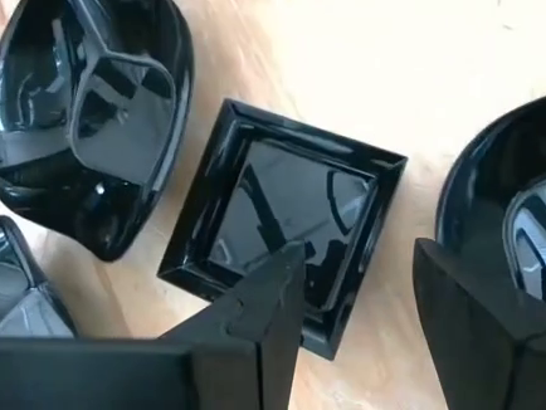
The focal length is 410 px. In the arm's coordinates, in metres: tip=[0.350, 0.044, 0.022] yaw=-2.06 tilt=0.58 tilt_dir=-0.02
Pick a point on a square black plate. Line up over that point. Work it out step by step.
Square black plate: pixel (293, 182)
Going straight down, the gripper lands at: (365, 253)
Error right in the picture ≈ -0.025 m
Error up in the picture ≈ 0.023 m
Picture right, in the arm's axes = (cos(yaw), sin(yaw)) = (cos(-2.06), sin(-2.06)) = (-0.470, -0.883)
Picture up, in the arm's axes = (-sin(yaw), cos(yaw)) = (0.883, -0.470)
Move = error right × picture right + error up × picture up = -0.025 × (-0.470, -0.883) + 0.023 × (0.883, -0.470) = (0.032, 0.011) m
Goal = tip + move = (0.350, 0.044) + (0.032, 0.011) = (0.382, 0.055) m
Distance to move = √(0.032² + 0.011²) = 0.034 m
Lined up before the move (within 0.02 m)? 0.034 ≥ 0.02, so no
